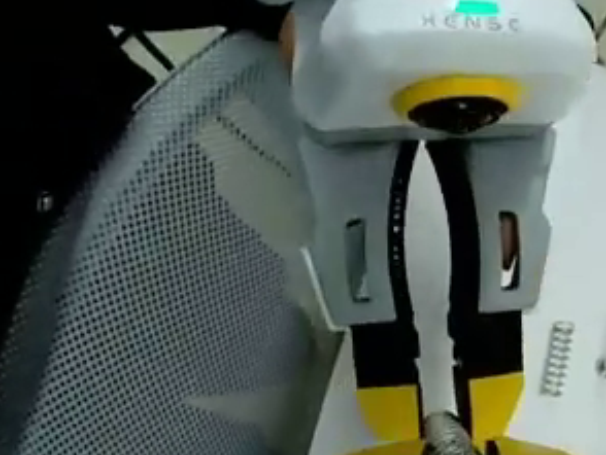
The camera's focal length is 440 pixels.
Distance of the surface at [341, 375] from camera < 20 cm? Answer in JSON.
Answer:
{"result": false}
What's the camera depth reading for the surface at [442, 320], in cm? Answer in JSON.
Answer:
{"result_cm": 28.2}
Please estimate how far the surface at [442, 320] lies from the surface at [394, 11]. Use cm. Answer in JSON.
Answer:
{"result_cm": 24.7}
I'm checking: the surface at [485, 141] further than 18 cm from the camera? Answer in JSON.
Answer:
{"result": false}
Please verify whether the lens is less than 11 cm from the surface at [567, 342]. Answer in JSON.
Answer:
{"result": false}
